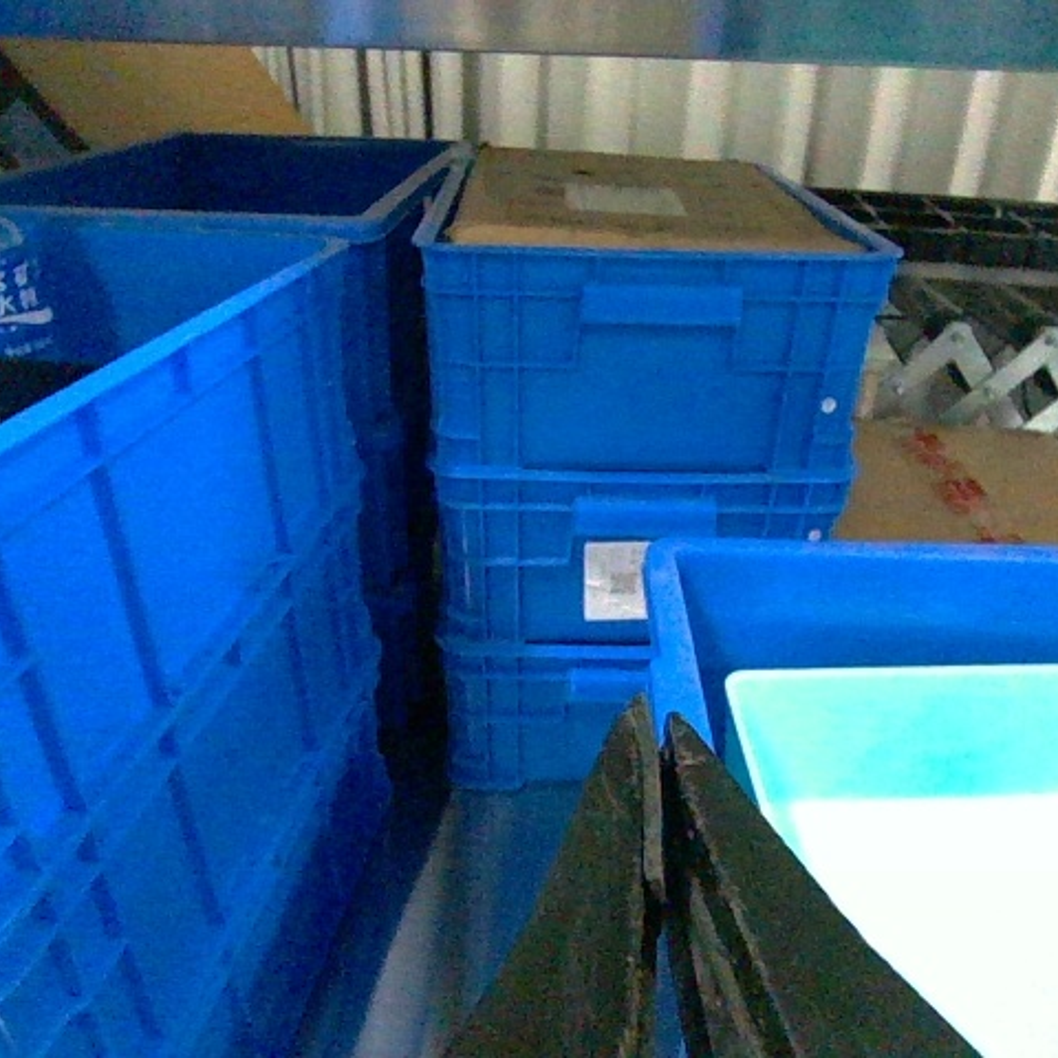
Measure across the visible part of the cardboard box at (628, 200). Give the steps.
Real span ≈ 28.4 cm
Edge pixels: (463, 195), (804, 206)
Apparent span = √((804 - 463)² + (206 - 195)²) = 341 px
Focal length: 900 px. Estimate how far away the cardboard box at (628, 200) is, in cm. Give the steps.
Distance from the camera = focal length × real span / apparent span = 900 × 28.4 / 341 = 75.0 cm
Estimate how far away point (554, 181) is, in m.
0.770
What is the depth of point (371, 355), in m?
0.656
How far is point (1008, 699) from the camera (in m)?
0.535
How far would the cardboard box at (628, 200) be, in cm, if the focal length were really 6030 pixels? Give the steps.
Distance from the camera = focal length × real span / apparent span = 6030 × 28.4 / 341 = 502.2 cm
